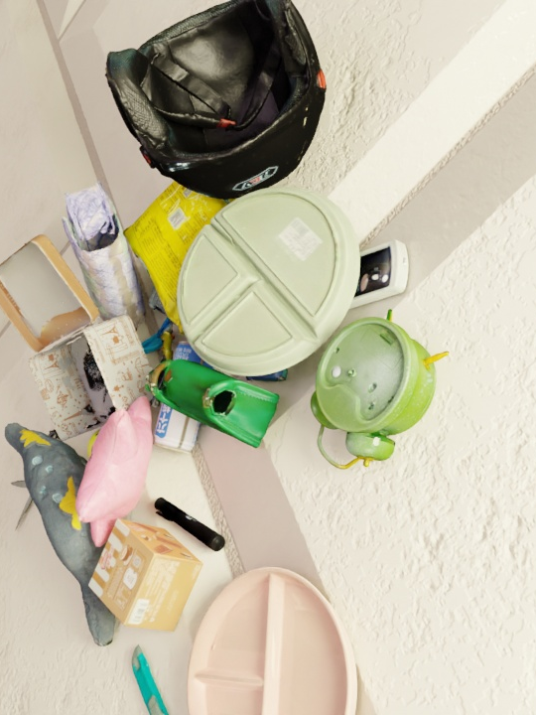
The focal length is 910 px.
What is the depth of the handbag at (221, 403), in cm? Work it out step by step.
Edges: (153, 371), (270, 423)
Real size across the line of sight ≈ 14.7 cm
Size in pixels = sqrt((270 - 153)^2 + (423 - 371)^2) = 128 px
Depth = focal length * real size / size in pixels = 910 * 14.7 / 128 = 104.5 cm
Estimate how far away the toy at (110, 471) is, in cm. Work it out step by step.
Edges: (146, 397), (96, 546)
Real size across the line of sight ≈ 19.2 cm
Size in pixels = sqrt((146 - 96)^2 + (546 - 397)^2) = 157 px
Depth = focal length * real size / size in pixels = 910 * 19.2 / 157 = 111.3 cm
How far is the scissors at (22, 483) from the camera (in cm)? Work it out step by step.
Edges: (34, 431), (16, 529)
Real size across the line of sight ≈ 15.4 cm
Size in pixels = sqrt((34 - 16)^2 + (529 - 431)^2) = 100 px
Depth = focal length * real size / size in pixels = 910 * 15.4 / 100 = 140.1 cm
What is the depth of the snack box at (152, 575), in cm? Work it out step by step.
Edges: (165, 529), (124, 624)
Real size across the line of sight ≈ 12.3 cm
Size in pixels = sqrt((165 - 124)^2 + (624 - 529)^2) = 103 px
Depth = focal length * real size / size in pixels = 910 * 12.3 / 103 = 108.7 cm
